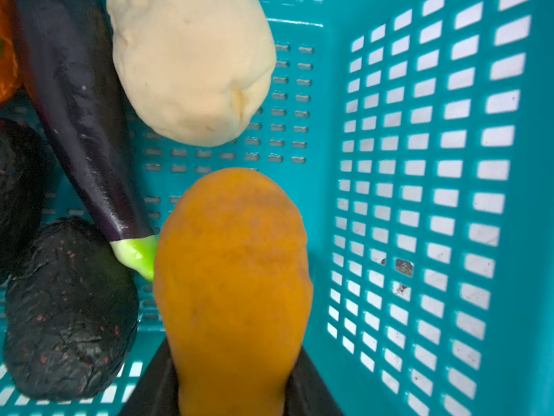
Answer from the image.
(1) Tell me the distance between the surface at x=40, y=153 and the surface at x=110, y=146. Roughly is fine.
Solution: 0.05 meters
(2) Can you tell how far the surface at x=110, y=146 is from the camera? Roughly is fine.
Solution: 0.12 meters
(3) What distance separates the surface at x=341, y=219 from the camera? Roughly is fine.
Solution: 0.17 meters
(4) Camera-to-surface at x=40, y=153 range? Roughly is fine.
Solution: 0.12 meters
(5) what is distance of the surface at x=368, y=345 to the camera
Roughly is fine.
Solution: 0.15 meters
(6) I need the depth offset of the surface at x=378, y=153 relative to the surface at x=152, y=5, please. Roughly is fine.
Solution: 0.05 meters
